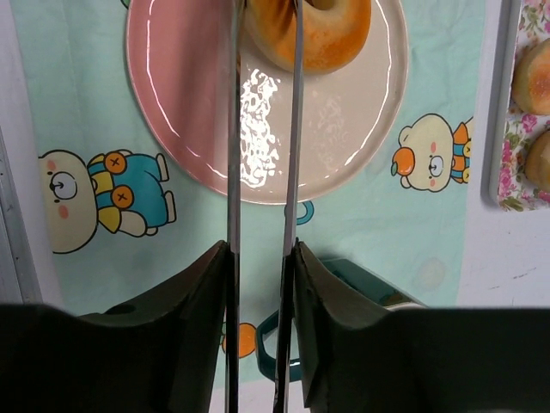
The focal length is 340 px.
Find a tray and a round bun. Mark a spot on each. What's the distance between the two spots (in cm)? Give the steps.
Tray: pixel (526, 23), depth: about 30.2 cm
Round bun: pixel (531, 77), depth: about 28.6 cm
Difference in the image plane: about 5.5 cm
Depth difference = 30.2 - 28.6 = 1.6 cm
Total distance = sqrt(difference in the image plane^2 + depth difference^2) = sqrt(5.5^2 + 1.6^2) = 5.7 cm
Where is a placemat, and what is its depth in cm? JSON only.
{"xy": [394, 221], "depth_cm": 31.4}
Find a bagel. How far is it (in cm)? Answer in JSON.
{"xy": [337, 25], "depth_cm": 21.5}
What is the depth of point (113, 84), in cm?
22.6
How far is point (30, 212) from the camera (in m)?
0.231
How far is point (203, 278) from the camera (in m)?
0.100
